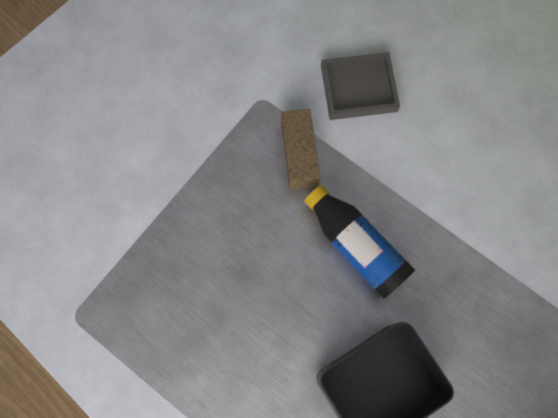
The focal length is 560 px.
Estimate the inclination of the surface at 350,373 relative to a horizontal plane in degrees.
0
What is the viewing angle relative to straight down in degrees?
15
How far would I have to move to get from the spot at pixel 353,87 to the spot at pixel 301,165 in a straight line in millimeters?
144
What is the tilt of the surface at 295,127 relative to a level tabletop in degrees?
0
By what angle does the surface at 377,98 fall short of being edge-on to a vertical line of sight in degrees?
90
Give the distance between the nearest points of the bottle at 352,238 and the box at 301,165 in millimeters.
7
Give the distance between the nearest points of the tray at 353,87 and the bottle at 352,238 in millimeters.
99
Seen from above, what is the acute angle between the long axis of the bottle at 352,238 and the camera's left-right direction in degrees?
48
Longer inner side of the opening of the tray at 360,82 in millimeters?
79
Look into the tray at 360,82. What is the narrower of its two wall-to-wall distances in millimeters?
68
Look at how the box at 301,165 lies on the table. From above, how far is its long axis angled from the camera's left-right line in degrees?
83
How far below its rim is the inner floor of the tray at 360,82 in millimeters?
12
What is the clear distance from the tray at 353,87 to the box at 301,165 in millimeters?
27
